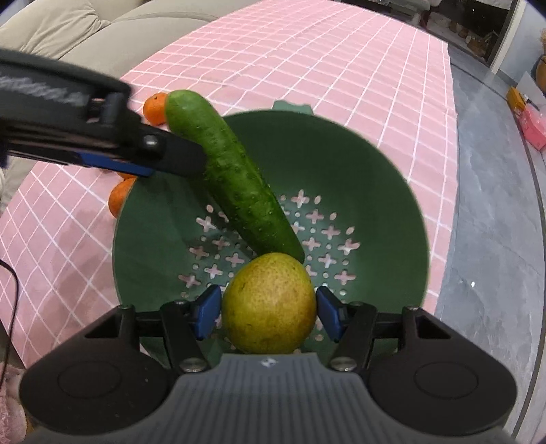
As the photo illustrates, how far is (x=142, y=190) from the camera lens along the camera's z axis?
158mm

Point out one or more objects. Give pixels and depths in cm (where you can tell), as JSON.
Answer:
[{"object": "beige sofa", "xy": [85, 34]}, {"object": "yellow-green pear", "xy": [270, 307], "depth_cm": 11.7}, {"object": "cucumber", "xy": [229, 174], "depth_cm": 15.6}, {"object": "green colander", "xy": [375, 164], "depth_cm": 17.1}]

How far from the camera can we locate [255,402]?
0.043m

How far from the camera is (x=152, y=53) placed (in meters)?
0.433

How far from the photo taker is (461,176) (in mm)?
757

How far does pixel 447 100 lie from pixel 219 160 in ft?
1.451

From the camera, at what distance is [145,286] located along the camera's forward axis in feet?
0.500

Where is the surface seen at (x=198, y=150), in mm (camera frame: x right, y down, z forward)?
(-35, -39, 118)

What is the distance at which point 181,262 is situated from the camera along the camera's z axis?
0.640 ft

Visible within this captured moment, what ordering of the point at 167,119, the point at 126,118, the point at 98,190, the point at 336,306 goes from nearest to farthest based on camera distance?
the point at 126,118 < the point at 336,306 < the point at 167,119 < the point at 98,190

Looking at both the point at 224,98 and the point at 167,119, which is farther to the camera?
the point at 224,98

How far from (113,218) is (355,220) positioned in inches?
9.48

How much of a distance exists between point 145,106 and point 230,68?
16.1 cm

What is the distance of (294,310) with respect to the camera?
0.118 m

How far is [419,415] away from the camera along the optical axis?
1.38 inches

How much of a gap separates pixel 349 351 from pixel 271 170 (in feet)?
0.596

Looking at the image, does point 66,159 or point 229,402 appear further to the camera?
point 66,159

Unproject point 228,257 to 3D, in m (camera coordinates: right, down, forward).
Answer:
(-0.036, 0.023, 0.216)
